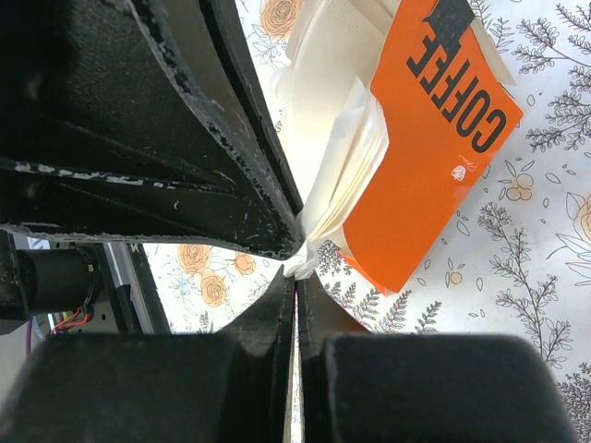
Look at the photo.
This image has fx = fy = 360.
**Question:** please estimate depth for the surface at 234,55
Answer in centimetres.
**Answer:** 8.5 centimetres

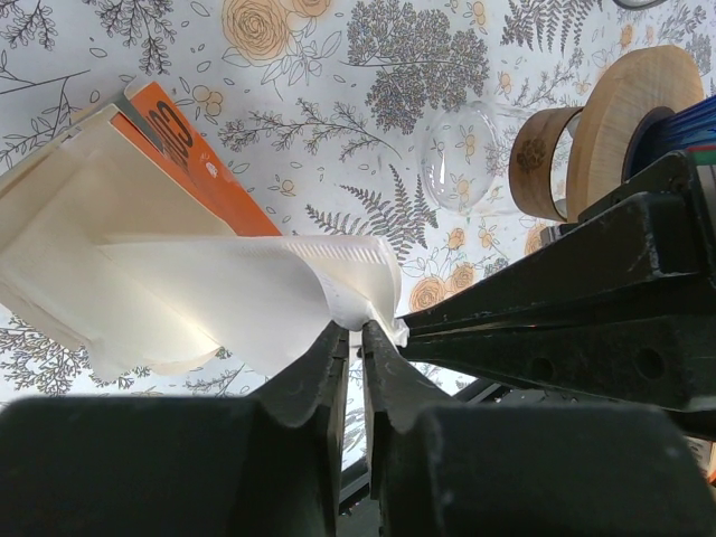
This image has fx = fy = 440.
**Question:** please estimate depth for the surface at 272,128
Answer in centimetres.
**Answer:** 26.6 centimetres

